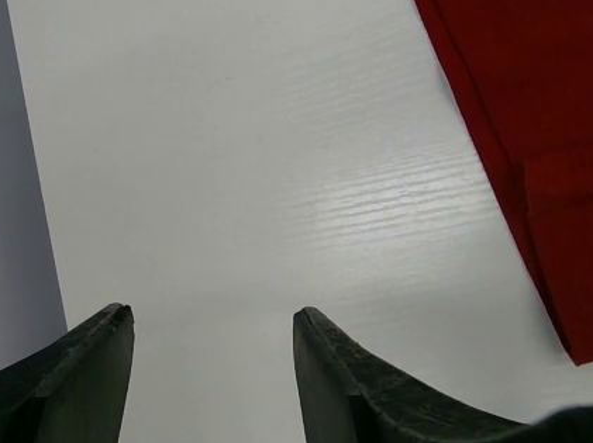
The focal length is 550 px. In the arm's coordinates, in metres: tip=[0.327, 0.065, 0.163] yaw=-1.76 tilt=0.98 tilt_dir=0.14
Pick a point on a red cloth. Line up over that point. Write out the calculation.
Red cloth: pixel (545, 6)
Where the gripper would land: (344, 287)
Offset right in the picture ~ 0.092 m
Offset up in the picture ~ 0.125 m
Picture right, in the arm's axes = (cos(yaw), sin(yaw)) = (cos(-1.76), sin(-1.76)) = (-0.188, -0.982)
Picture up, in the arm's axes = (-sin(yaw), cos(yaw)) = (0.982, -0.188)
Move = offset right * picture right + offset up * picture up = 0.092 * (-0.188, -0.982) + 0.125 * (0.982, -0.188) = (0.105, -0.114) m
New position = tip + move = (0.327, 0.065) + (0.105, -0.114) = (0.432, -0.049) m
Distance to move = sqrt(0.105**2 + (-0.114)**2) = 0.155 m
Already lined up (within 0.02 m)? 0.155 >= 0.02, so no
